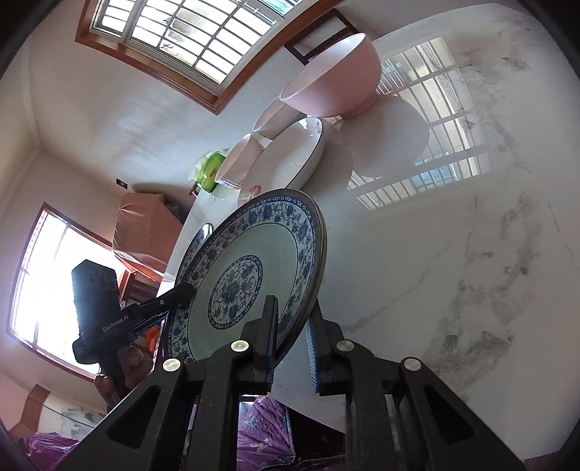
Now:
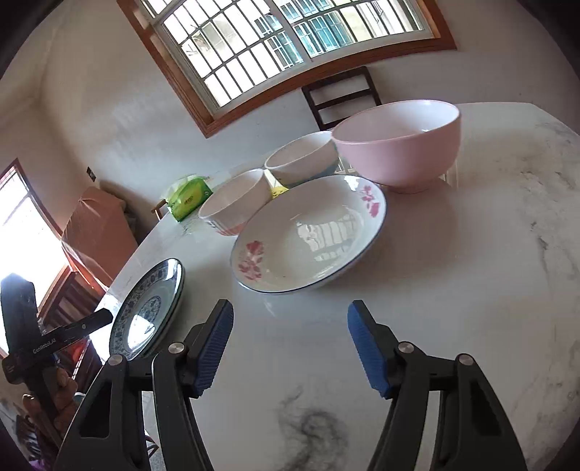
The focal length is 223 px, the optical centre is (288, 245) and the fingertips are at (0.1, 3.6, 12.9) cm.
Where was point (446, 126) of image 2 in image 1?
[349, 55]
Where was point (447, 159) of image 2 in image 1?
[367, 77]
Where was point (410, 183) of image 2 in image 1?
[347, 108]
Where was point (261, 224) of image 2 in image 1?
[256, 173]
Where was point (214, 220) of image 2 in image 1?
[225, 180]
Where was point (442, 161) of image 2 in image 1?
[363, 82]
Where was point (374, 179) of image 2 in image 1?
[320, 115]
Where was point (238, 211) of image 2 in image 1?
[240, 169]
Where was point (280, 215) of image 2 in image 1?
[267, 163]
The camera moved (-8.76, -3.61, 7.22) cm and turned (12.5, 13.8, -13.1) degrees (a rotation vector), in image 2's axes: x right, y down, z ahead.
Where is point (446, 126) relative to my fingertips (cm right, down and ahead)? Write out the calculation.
In image 1: (349, 55)
Lens distortion: too large to triangulate
Depth by eye ≈ 13.9 cm
Right of the camera ≈ 14.0 cm
Down from the camera ≈ -10.6 cm
From the fingertips = (right, down, depth) - fingertips = (14.0, -10.6, 13.9) - (0.1, 3.6, 12.9) = (13.9, -14.2, 1.0) cm
Between the fingers? no
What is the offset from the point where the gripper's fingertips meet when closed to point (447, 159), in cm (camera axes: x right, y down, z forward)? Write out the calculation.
In image 1: (367, 77)
Lens distortion: too large to triangulate
Depth by eye ≈ 16.7 cm
Right of the camera ≈ 15.7 cm
Down from the camera ≈ -8.6 cm
From the fingertips = (right, down, depth) - fingertips = (15.7, -8.6, 16.7) - (0.1, 3.6, 12.9) = (15.6, -12.2, 3.8) cm
Between the fingers? no
